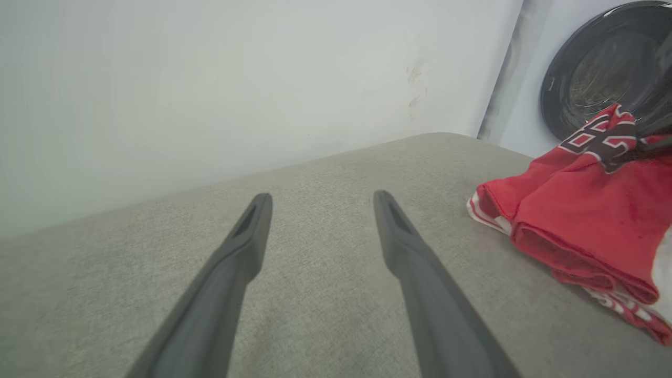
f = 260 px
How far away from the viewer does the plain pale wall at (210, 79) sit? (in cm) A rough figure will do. 43 cm
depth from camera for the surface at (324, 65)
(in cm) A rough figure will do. 55 cm
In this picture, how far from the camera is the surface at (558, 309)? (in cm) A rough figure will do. 20 cm
